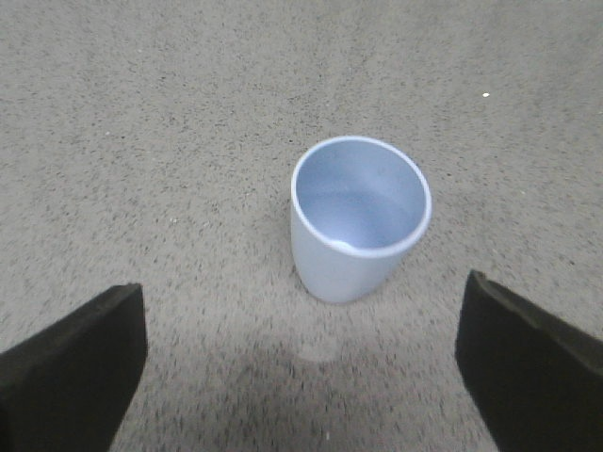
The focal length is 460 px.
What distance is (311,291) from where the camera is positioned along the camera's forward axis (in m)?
0.318

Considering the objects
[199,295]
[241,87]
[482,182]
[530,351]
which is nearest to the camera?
[530,351]

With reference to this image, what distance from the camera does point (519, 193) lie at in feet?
1.289

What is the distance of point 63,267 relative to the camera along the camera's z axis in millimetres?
325

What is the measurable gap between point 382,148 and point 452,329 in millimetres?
142

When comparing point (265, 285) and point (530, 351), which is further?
point (265, 285)

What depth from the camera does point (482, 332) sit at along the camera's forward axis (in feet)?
0.307

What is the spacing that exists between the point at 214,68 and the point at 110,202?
0.170m

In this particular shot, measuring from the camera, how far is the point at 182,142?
0.394 meters

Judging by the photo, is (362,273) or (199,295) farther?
(199,295)

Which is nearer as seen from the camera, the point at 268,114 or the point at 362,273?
the point at 362,273

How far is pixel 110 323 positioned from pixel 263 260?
25.5cm

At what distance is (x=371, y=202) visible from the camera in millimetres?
313

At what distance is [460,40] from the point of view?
500 millimetres

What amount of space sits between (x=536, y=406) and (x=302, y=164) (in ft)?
0.642

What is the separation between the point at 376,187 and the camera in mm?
301

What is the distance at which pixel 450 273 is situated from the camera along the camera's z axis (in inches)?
13.68

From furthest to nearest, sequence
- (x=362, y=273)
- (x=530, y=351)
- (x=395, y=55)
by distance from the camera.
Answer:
(x=395, y=55)
(x=362, y=273)
(x=530, y=351)

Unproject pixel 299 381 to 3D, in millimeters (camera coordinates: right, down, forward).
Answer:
(-2, 113, 297)

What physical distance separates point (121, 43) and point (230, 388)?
13.48 inches

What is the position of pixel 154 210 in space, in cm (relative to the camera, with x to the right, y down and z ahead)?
(-11.3, 0.4, 35.5)

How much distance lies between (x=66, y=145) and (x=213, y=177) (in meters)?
0.124

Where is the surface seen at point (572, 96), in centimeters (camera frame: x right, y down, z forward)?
(27.0, -10.8, 46.5)
